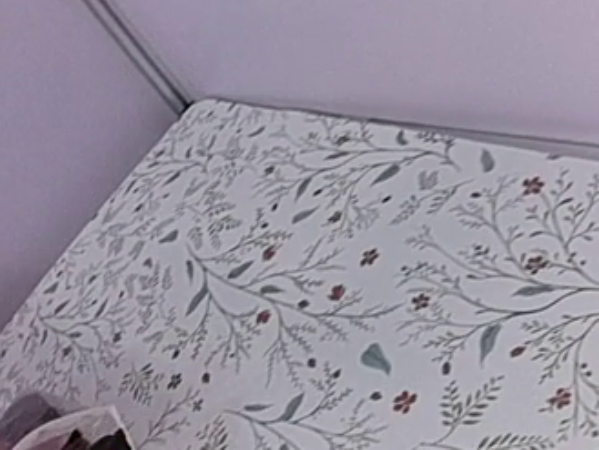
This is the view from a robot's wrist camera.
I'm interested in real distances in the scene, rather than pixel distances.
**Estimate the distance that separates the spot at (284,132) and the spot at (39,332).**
411 mm

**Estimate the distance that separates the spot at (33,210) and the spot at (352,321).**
597 mm

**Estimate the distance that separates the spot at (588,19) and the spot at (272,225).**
363 mm

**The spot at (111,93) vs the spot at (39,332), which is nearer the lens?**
the spot at (39,332)

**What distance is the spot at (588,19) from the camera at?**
365 mm

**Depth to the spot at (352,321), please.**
481 mm

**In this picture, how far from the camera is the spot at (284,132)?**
718 mm

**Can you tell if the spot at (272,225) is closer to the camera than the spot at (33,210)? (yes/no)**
yes

